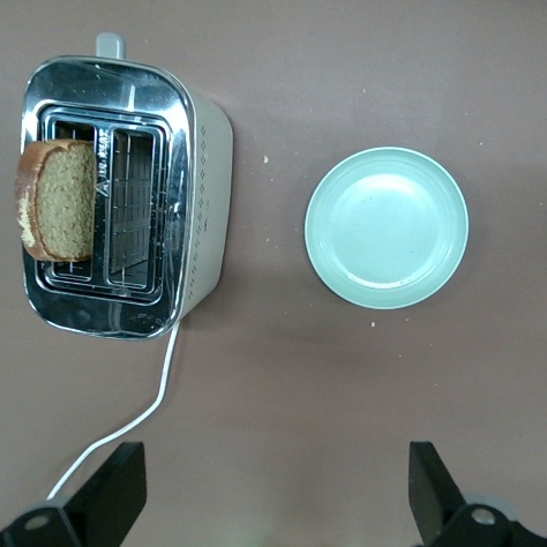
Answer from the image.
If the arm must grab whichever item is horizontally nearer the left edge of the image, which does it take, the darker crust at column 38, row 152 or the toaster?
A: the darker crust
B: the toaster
A
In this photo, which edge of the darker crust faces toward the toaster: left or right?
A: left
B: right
B
